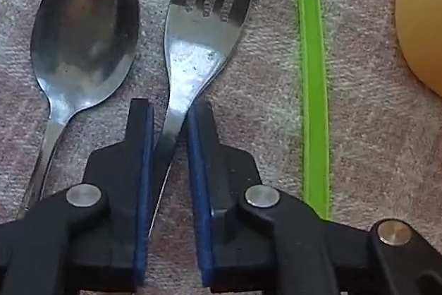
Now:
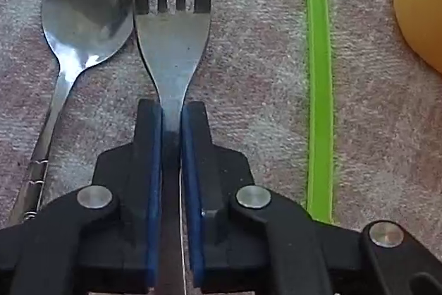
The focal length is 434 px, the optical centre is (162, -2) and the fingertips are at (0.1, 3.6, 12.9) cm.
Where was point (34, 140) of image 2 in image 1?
[15, 189]
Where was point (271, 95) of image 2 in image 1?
[260, 135]
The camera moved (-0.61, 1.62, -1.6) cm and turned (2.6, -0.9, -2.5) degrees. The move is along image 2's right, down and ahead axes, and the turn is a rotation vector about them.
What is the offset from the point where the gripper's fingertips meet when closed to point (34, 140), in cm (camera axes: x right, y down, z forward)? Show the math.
Match in image 1: (15, 189)
Lens distortion: too large to triangulate
Estimated depth ≈ 13.8 cm
Right of the camera ≈ -4.3 cm
Down from the camera ≈ 4.8 cm
From the fingertips = (right, down, depth) − fingertips = (-4.3, 4.8, 13.8) − (0.1, 3.6, 12.9) = (-4.4, 1.2, 0.9) cm
Between the fingers? maybe
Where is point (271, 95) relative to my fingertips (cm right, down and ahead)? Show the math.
Match in image 1: (260, 135)
Lens distortion: large, but it has little effect on this depth
With the camera's turn undone = (260, 135) rotated by (-2.6, 0.9, 2.5) degrees = (262, 162)
Parallax in y = 162 − 95 = 67 px
Pixels from centre = 162 − (-2) = 164 px
Depth = (focal length × move down − pixels from centre × move ahead) ÷ parallax = (434 × 1.62 − 164 × (-1.6)) ÷ 67 = (703.08 − (-262.4)) ÷ 67 = 965.48 ÷ 67 = 14.4 cm
Right of the camera = (x − centre x) × depth ÷ focal length = (271 − 162) × 14.4 ÷ 434 = 3.6 cm
Down from the camera = (y − centre y) × depth ÷ focal length = (95 − (-2)) × 14.4 ÷ 434 = 3.2 cm
From the fingertips = (right, down, depth) − fingertips = (3.6, 3.2, 14.4) − (0.1, 3.6, 12.9) = (3.5, -0.4, 1.5) cm
Between the fingers? no
